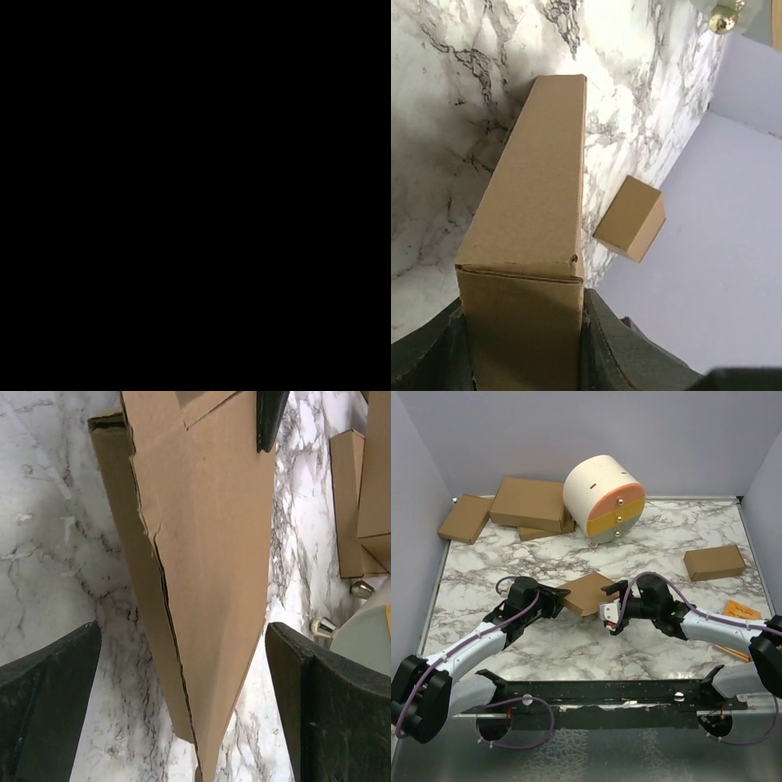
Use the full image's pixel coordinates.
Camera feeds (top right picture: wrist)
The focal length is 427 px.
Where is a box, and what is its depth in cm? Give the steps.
Location: (528, 225)
Endpoints: (458, 285), (583, 285)
Span in the image = 583 - 458 = 125 px
True span ~ 3.2 cm
Distance from the camera = focal length * true span / span in the image = 427 * 3.2 / 125 = 10.9 cm
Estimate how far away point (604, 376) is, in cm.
7.5
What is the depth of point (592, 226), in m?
0.56
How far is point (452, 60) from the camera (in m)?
0.20
